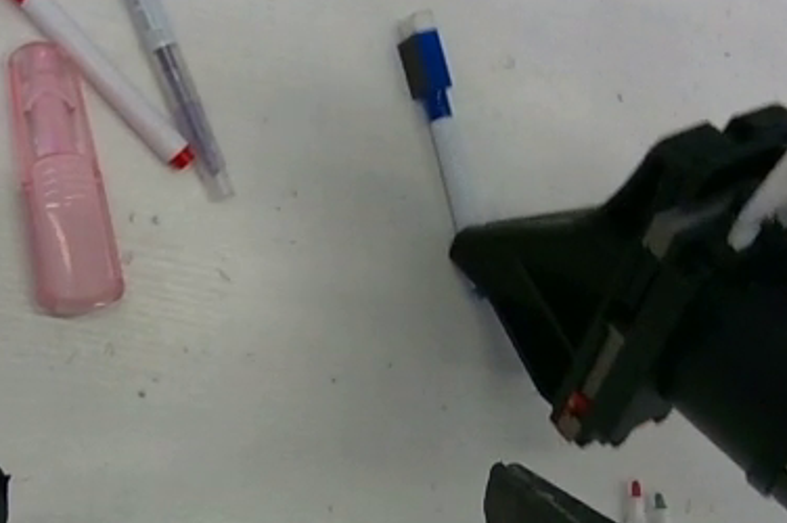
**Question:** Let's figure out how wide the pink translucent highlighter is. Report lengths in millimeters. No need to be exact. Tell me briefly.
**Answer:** Somewhere near 24 millimetres.

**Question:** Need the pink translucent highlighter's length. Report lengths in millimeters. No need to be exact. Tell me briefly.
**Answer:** 87 millimetres.

